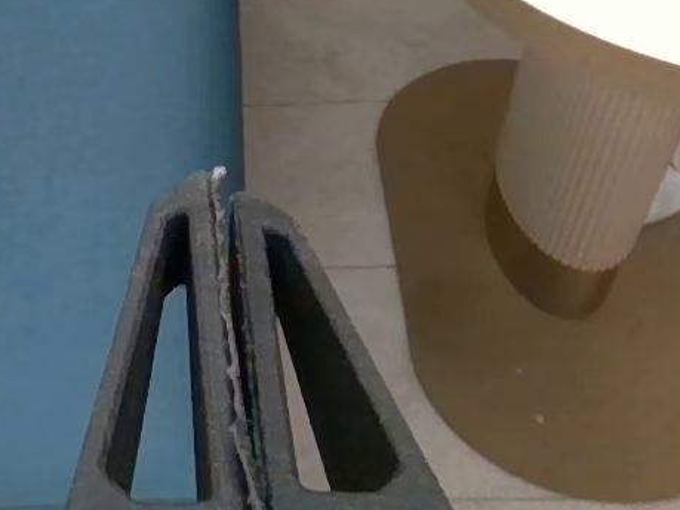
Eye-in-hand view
Pick the farther one: point <431, 264> or point <384, 92>.
A. point <384, 92> B. point <431, 264>
-> A.
Pick the farther one: point <393, 276> or point <415, 110>.
A. point <393, 276> B. point <415, 110>
-> B.
Point <387, 214> closer than 0.6 metres to the lens?
A. Yes B. No
-> B.
What's the depth to point <615, 353>?
A. 1.22 metres B. 2.46 metres
-> A.
